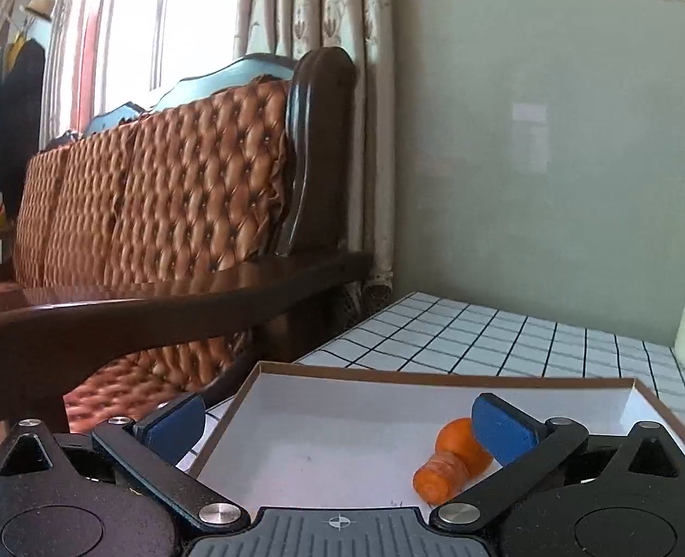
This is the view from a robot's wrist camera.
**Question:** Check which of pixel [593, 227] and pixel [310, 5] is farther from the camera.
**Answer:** pixel [310, 5]

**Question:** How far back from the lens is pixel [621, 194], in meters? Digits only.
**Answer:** 0.484

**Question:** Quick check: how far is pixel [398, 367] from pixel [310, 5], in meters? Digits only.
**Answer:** 0.626

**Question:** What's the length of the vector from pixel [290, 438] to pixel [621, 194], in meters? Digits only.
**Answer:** 0.545

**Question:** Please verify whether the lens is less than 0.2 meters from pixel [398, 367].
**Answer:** No

